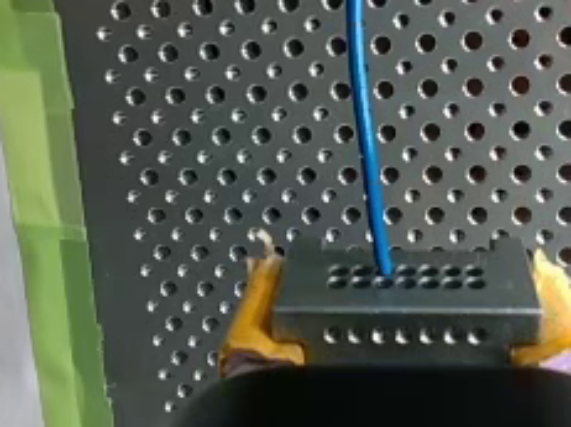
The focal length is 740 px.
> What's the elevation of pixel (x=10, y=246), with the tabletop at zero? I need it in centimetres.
0.0
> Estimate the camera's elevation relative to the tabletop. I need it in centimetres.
32.5
